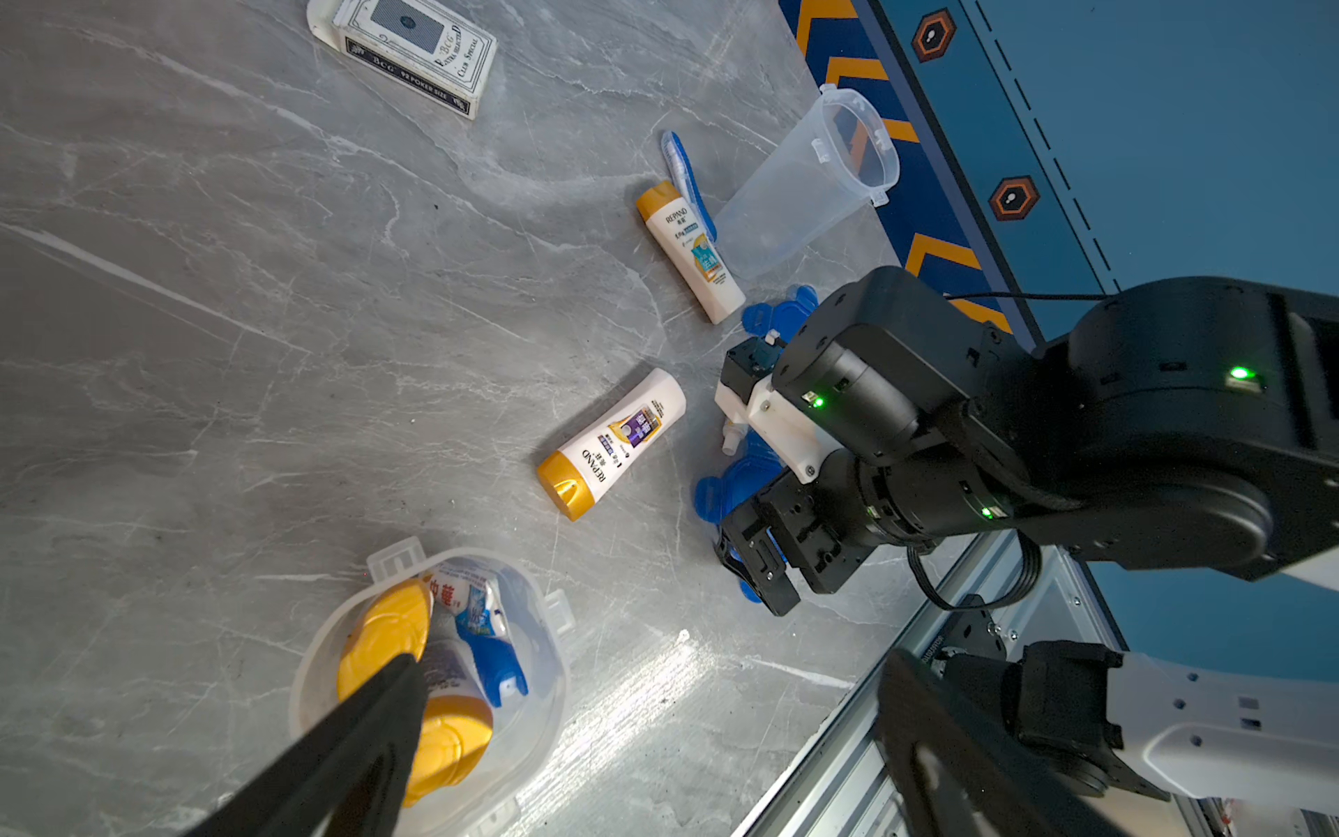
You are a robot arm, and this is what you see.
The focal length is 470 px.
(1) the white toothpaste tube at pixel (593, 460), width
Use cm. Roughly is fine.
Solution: 4 cm.
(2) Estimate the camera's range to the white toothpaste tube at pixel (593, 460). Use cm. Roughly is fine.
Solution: 31 cm.
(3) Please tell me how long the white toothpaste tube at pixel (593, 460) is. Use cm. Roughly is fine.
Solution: 12 cm.
